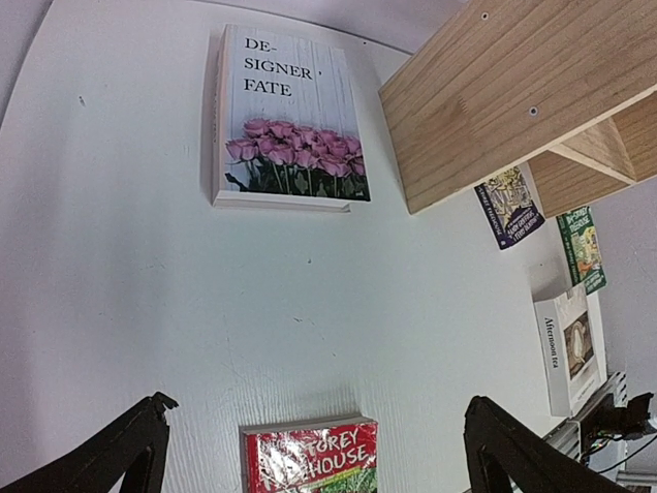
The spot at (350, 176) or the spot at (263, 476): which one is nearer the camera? spot at (263, 476)
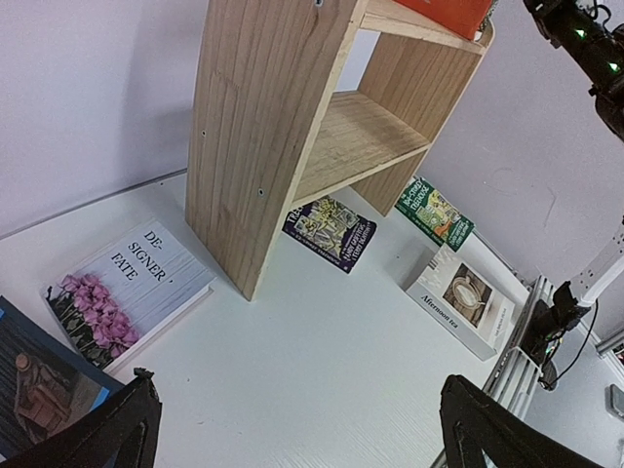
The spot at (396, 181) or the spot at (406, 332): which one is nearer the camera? spot at (406, 332)
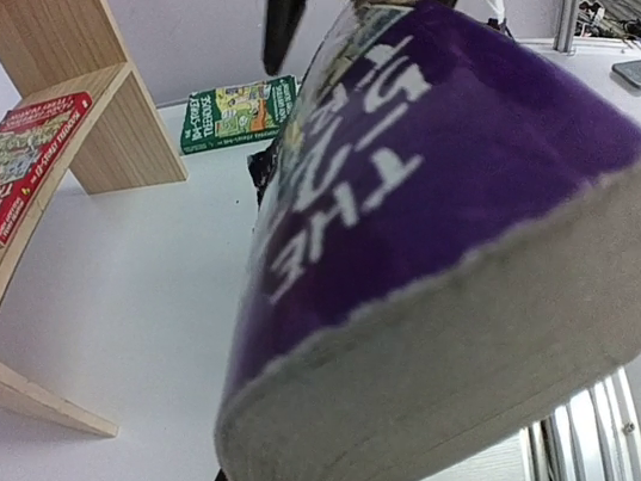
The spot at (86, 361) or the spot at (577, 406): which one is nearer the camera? spot at (577, 406)
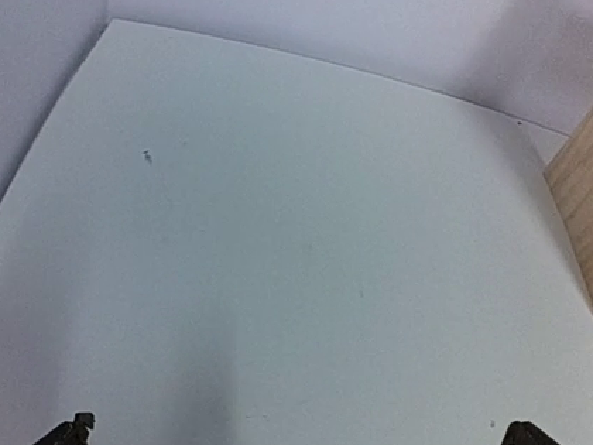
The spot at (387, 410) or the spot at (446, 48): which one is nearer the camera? spot at (387, 410)
